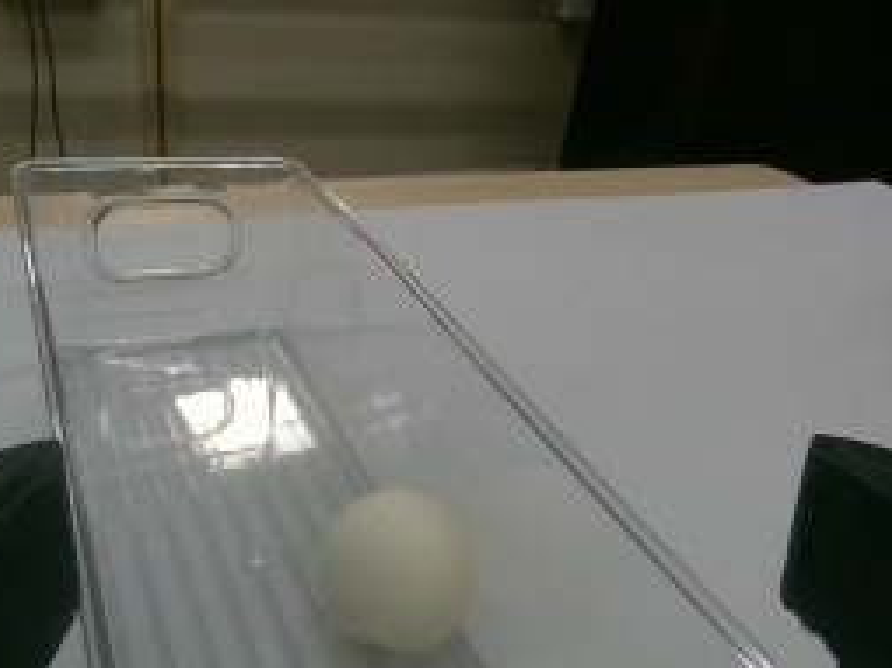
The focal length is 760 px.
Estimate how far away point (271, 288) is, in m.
0.311
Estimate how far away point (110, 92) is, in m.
1.352
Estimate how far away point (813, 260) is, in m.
0.463
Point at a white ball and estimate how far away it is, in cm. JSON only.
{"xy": [397, 575], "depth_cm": 18.2}
